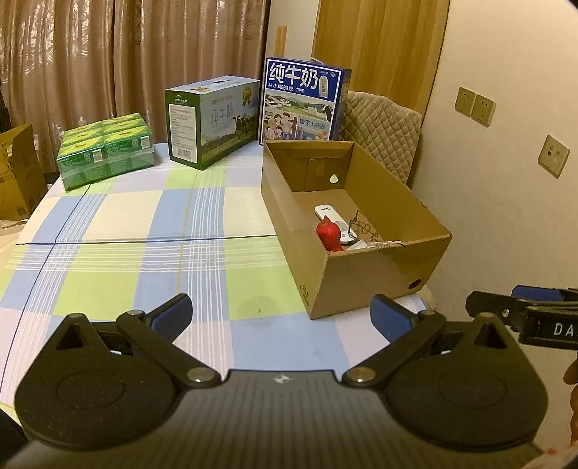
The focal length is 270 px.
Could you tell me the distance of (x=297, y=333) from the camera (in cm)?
35.8

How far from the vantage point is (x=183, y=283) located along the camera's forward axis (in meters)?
0.40

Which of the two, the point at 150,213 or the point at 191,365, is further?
the point at 150,213

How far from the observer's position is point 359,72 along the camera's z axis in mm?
752

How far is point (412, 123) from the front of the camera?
85.1cm

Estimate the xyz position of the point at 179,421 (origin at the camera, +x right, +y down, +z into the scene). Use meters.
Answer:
(-0.022, 0.038, 0.043)

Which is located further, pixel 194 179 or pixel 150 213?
pixel 194 179

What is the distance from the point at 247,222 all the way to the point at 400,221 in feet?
0.95

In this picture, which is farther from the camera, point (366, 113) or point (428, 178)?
point (428, 178)

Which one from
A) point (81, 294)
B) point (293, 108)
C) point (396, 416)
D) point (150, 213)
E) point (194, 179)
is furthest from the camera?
point (293, 108)

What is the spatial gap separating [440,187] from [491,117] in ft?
1.14

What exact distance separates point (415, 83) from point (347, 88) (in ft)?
1.19

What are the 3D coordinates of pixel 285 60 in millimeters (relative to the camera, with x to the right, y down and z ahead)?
(-6, -464, 627)

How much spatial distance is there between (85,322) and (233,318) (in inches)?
11.98

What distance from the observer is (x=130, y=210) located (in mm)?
510

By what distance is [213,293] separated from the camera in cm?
39.3

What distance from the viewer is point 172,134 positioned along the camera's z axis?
63.2cm

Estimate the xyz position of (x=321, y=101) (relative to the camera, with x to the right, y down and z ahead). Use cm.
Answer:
(8.8, -34.9, 65.8)

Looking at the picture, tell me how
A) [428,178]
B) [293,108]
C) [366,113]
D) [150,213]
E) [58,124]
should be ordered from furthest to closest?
[58,124] → [428,178] → [366,113] → [293,108] → [150,213]

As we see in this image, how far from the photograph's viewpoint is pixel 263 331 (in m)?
0.35

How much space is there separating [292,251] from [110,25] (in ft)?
5.22

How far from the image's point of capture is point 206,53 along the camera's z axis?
1219 mm

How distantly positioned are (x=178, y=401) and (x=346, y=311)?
36.4cm
